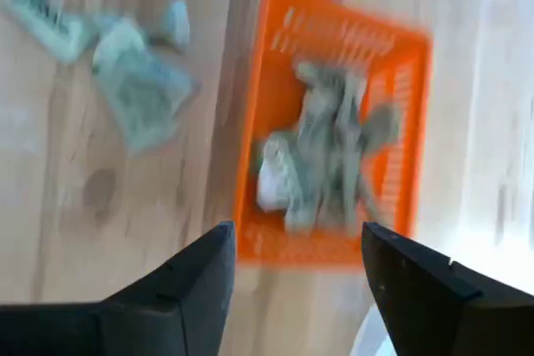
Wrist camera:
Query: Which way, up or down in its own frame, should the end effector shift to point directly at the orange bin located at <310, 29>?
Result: It's up.
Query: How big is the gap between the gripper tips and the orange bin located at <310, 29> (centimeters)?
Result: 15.3 cm from the fingertips.
